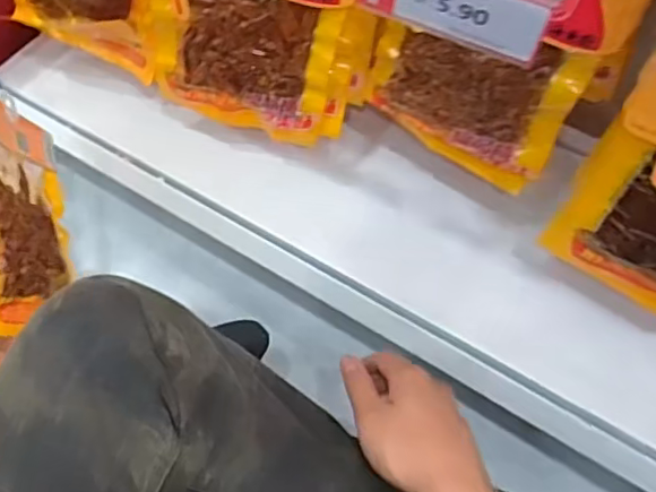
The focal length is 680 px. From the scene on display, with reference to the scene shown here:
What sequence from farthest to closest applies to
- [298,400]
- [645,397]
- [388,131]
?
1. [388,131]
2. [645,397]
3. [298,400]

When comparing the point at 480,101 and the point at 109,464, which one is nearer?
the point at 109,464

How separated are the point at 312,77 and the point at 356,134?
158mm

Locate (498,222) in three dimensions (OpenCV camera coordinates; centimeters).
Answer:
(15.4, -2.4, 69.9)

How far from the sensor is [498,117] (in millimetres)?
590

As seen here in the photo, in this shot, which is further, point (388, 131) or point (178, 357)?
point (388, 131)

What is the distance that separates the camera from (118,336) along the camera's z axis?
44.8cm

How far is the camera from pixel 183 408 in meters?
0.455

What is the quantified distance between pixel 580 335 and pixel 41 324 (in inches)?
18.18

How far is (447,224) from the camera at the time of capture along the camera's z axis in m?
0.671

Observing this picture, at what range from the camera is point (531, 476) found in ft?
2.358

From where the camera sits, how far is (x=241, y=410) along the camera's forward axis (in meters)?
0.484

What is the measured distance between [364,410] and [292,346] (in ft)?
0.770

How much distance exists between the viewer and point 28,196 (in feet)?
1.940

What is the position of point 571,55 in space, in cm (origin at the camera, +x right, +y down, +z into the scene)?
(16.7, -13.6, 53.1)

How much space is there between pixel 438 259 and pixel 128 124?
0.352 m

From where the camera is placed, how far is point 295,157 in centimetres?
71.2

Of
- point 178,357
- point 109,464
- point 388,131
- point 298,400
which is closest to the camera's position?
point 109,464

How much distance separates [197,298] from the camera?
753 millimetres

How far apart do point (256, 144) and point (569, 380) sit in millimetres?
361

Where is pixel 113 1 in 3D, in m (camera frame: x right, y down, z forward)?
(-0.205, -0.236, 0.618)

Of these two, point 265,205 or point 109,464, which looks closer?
point 109,464

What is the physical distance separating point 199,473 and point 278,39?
350 millimetres
